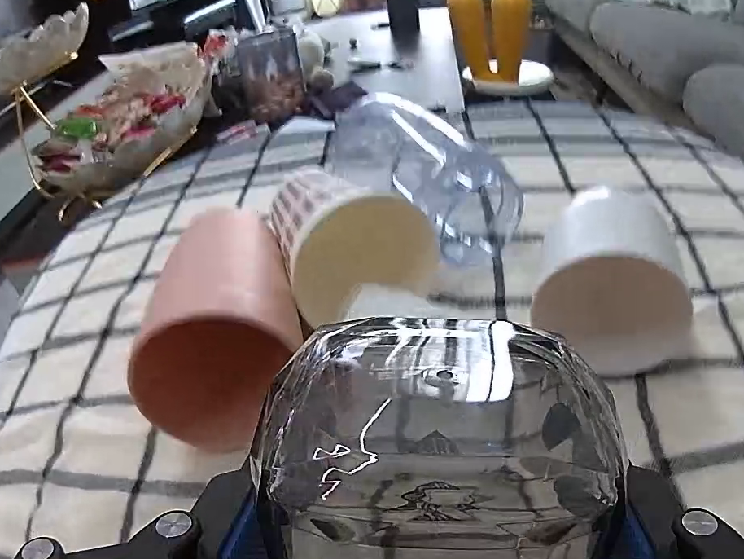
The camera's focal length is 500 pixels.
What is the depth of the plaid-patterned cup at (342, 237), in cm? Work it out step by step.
Real size ≈ 6.4 cm
Endpoints: (284, 256), (422, 213)
Size in pixels = √((422 − 284)² + (256 − 213)²) = 145 px
Distance from the camera = focal length × real size ÷ size in pixels = 500 × 6.4 ÷ 145 = 22.1 cm
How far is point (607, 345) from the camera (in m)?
0.204
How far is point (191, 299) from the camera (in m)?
0.168
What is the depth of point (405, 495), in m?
0.079
